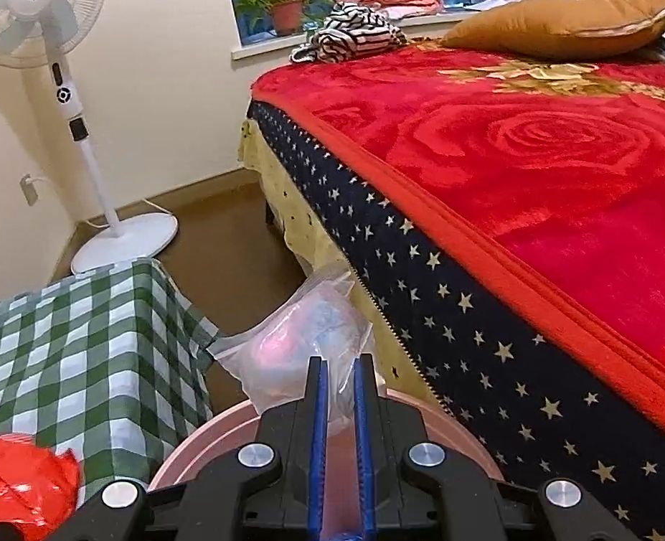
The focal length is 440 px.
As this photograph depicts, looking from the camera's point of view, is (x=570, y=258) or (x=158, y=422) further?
(x=158, y=422)

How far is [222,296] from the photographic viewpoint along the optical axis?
42.54 inches

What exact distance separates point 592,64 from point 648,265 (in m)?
0.569

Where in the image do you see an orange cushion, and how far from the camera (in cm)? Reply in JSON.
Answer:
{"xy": [562, 24], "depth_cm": 54.8}

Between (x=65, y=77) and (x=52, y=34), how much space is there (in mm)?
145

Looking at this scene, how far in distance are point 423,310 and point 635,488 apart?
17.9 cm

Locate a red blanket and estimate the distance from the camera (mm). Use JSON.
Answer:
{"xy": [663, 196], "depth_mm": 211}

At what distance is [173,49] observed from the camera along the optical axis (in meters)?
1.286

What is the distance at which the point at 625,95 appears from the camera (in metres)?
0.409

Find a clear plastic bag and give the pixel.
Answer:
(297, 346)

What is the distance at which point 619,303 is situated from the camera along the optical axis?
0.552 feet

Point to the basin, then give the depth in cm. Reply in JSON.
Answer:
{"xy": [196, 447], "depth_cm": 30.8}

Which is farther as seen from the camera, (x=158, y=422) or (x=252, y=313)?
(x=252, y=313)

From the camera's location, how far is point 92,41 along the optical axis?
116.0cm

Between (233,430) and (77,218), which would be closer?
(233,430)

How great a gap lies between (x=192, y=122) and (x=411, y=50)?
87.7 cm

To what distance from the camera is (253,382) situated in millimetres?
153

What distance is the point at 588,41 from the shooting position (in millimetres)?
545

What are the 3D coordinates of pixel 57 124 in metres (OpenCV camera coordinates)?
(-0.961, -0.505, 1.263)

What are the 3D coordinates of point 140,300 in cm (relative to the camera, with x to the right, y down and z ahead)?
(-21.5, 3.4, 46.2)

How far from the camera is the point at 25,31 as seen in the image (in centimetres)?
86.0
